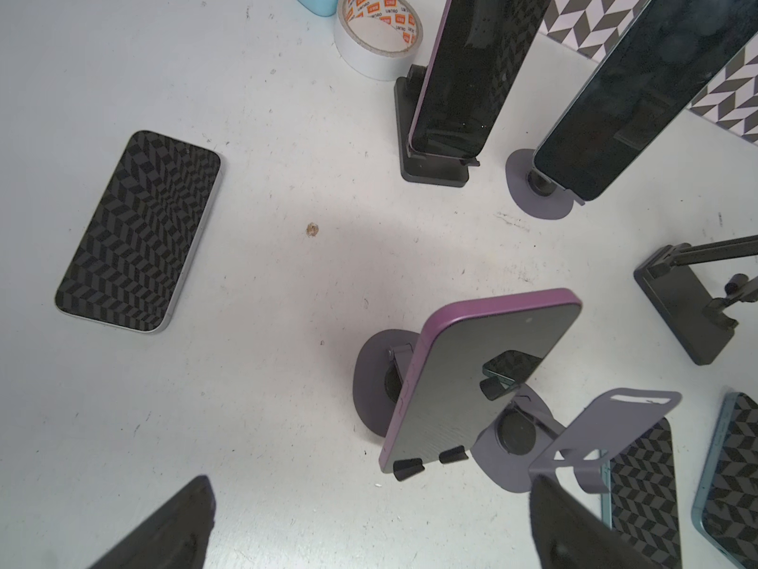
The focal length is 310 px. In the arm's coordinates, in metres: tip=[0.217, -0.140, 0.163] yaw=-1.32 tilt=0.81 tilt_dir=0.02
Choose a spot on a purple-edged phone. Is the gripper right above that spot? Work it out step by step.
Purple-edged phone: pixel (485, 340)
Spot straight below the gripper: (312, 451)
Offset right in the image ~ 0.054 m
Offset up in the image ~ 0.048 m
Image right, in the arm's axes = (cos(yaw), sin(yaw)) = (cos(-1.32), sin(-1.32)) = (0.248, -0.969)
Image up, in the arm's axes = (-sin(yaw), cos(yaw)) = (0.969, 0.248)
Move = offset right * image right + offset up * image up = 0.054 * (0.248, -0.969) + 0.048 * (0.969, 0.248) = (0.060, -0.040) m
Target = tip + move = (0.217, -0.140) + (0.060, -0.040) = (0.277, -0.180) m
Distance to move = sqrt(0.060**2 + (-0.040)**2) = 0.072 m
Lined up (within 0.02 m)? 0.072 >= 0.02, so no
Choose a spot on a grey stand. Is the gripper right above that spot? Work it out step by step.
Grey stand: pixel (542, 200)
Spot straight below the gripper: (312, 451)
Offset right in the image ~ 0.239 m
Offset up in the image ~ 0.237 m
Image right, in the arm's axes = (cos(yaw), sin(yaw)) = (cos(-1.32), sin(-1.32)) = (0.248, -0.969)
Image up, in the arm's axes = (-sin(yaw), cos(yaw)) = (0.969, 0.248)
Move = offset right * image right + offset up * image up = 0.239 * (0.248, -0.969) + 0.237 * (0.969, 0.248) = (0.289, -0.173) m
Target = tip + move = (0.217, -0.140) + (0.289, -0.173) = (0.506, -0.313) m
Distance to move = sqrt(0.289**2 + (-0.173)**2) = 0.337 m
Lined up (within 0.02 m)? 0.337 >= 0.02, so no
